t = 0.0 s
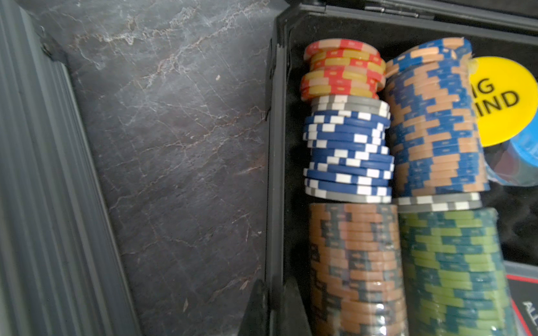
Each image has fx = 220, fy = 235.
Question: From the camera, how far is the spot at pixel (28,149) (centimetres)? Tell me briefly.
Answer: I'd say 8.9 centimeters.

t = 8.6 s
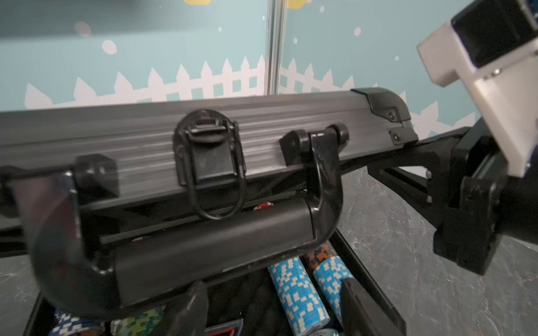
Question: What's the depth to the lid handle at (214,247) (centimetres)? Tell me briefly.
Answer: Around 9.6 centimeters.

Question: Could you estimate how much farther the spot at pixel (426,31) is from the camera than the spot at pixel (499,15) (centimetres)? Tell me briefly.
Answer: My estimate is 30.3 centimeters.

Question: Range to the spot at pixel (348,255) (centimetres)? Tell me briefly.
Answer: That's 27.6 centimeters.

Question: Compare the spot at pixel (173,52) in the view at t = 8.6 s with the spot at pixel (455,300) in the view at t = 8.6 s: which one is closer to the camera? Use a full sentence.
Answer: The spot at pixel (455,300) in the view at t = 8.6 s is in front.

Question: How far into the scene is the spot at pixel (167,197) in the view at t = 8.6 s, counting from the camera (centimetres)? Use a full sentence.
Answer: The spot at pixel (167,197) in the view at t = 8.6 s sits about 10.0 centimeters away.

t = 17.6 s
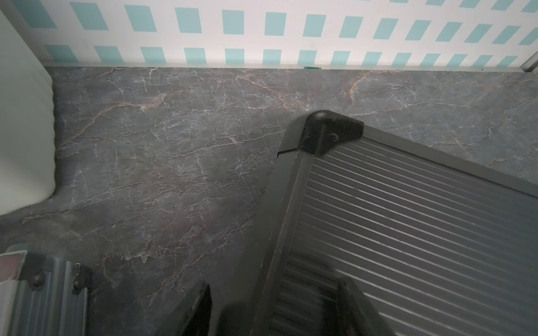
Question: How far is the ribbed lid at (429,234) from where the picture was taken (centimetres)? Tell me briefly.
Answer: I'd estimate 12.4 centimeters.

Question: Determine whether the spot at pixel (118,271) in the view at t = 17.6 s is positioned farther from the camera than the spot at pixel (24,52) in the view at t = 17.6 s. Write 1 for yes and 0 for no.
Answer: 0

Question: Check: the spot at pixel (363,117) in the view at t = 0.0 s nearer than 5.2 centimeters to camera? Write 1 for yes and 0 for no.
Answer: 0

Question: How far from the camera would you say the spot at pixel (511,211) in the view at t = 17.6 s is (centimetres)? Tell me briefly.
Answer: Looks like 13.9 centimeters.

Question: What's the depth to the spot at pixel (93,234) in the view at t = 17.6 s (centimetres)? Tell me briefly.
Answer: Approximately 18.9 centimeters.

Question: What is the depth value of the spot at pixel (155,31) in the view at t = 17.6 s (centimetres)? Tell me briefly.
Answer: 30.3 centimeters, roughly.

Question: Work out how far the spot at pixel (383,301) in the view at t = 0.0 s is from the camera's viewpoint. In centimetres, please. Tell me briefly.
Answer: It's roughly 7.9 centimeters from the lens.

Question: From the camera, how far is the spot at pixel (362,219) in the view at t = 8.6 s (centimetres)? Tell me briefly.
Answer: Close to 38.5 centimeters.

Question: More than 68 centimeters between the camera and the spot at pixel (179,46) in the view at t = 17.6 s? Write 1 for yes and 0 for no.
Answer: 0

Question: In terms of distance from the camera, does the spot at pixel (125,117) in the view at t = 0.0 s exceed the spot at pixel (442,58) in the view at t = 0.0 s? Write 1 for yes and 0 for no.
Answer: 1

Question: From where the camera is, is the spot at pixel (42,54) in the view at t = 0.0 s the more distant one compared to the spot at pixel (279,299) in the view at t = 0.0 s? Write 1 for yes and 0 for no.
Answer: 1

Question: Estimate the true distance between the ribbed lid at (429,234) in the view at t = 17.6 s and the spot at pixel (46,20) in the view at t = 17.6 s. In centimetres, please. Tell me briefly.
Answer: approx 45.0 centimeters

